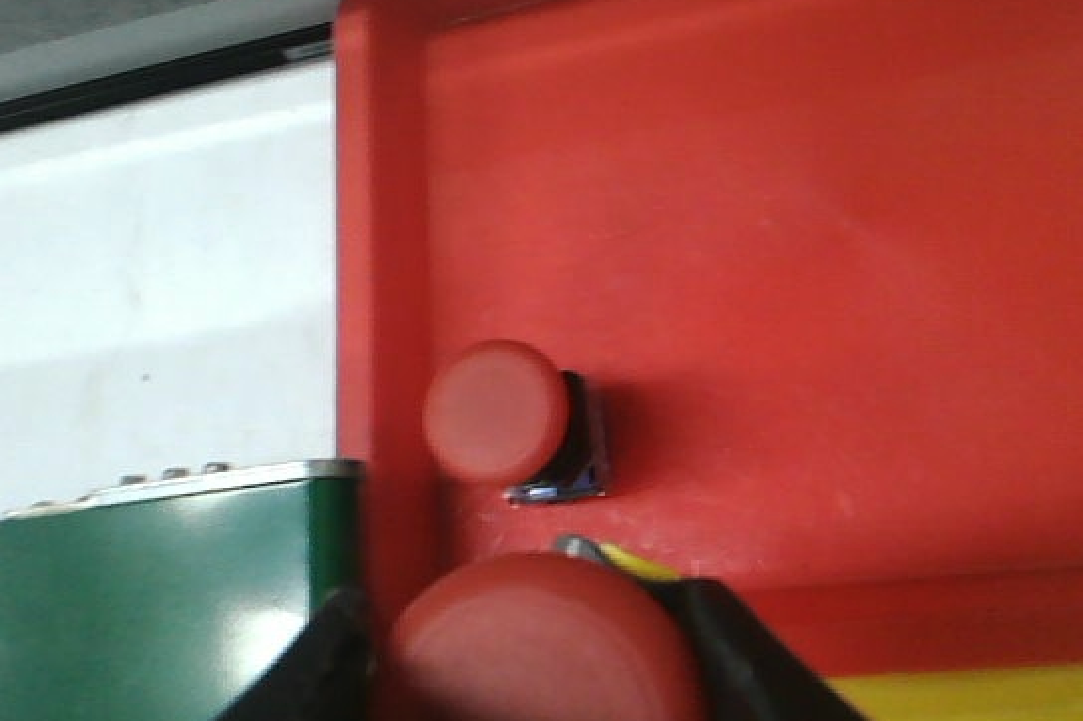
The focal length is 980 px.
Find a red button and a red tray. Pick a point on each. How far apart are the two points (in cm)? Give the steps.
Red button: pixel (496, 407), depth ~ 24.3 cm
Red tray: pixel (819, 196), depth ~ 30.9 cm
Gap in the image plane ~ 11.9 cm
Depth gap = 30.9 - 24.3 = 6.6 cm
Distance = sqrt(gap in the image plane**2 + depth gap**2) = sqrt(11.9**2 + 6.6**2) = 13.6 cm
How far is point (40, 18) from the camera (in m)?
0.338
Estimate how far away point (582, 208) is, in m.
0.332
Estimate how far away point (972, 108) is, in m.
0.301
